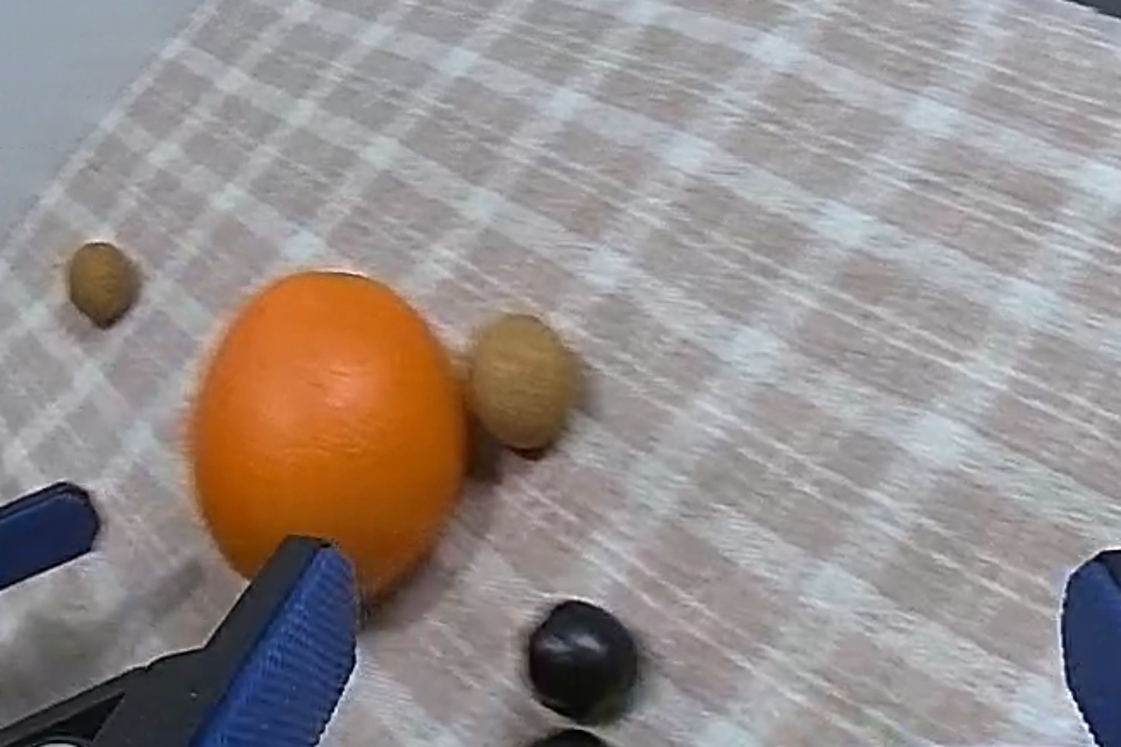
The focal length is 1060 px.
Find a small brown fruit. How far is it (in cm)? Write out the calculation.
Position in the image: (518, 365)
Opposite edges: (475, 339), (567, 424)
Size in pixels = √((567 - 475)² + (424 - 339)²) = 125 px
Actual size ≈ 2.8 cm
Depth = focal length · actual size / size in pixels = 1060 · 2.8 / 125 = 23.7 cm
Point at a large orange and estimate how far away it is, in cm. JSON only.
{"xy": [328, 420], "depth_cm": 20.6}
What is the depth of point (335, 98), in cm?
34.0
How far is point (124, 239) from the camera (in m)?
0.341
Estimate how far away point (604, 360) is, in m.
0.253
